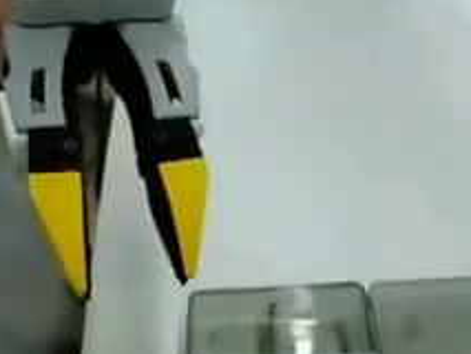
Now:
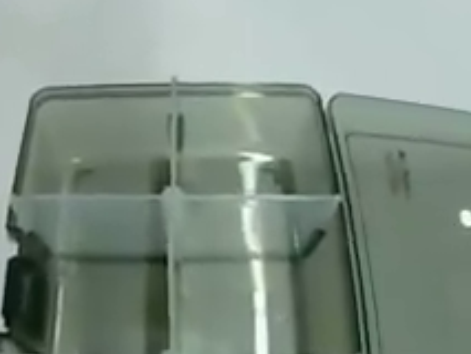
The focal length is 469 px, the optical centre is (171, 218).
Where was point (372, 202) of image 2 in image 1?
[395, 348]
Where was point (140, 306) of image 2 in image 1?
out of view
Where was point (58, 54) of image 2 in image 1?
hidden
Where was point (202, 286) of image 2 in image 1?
out of view
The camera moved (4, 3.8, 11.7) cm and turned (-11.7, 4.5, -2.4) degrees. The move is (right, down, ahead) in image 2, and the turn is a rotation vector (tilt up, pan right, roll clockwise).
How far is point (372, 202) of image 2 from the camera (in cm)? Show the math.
Match in image 1: (395, 348)
Lens distortion: too large to triangulate
Depth by eye ≈ 17.4 cm
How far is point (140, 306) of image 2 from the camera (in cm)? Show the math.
Match in image 1: out of view, so can't triangulate
Depth by eye ≈ 18.7 cm
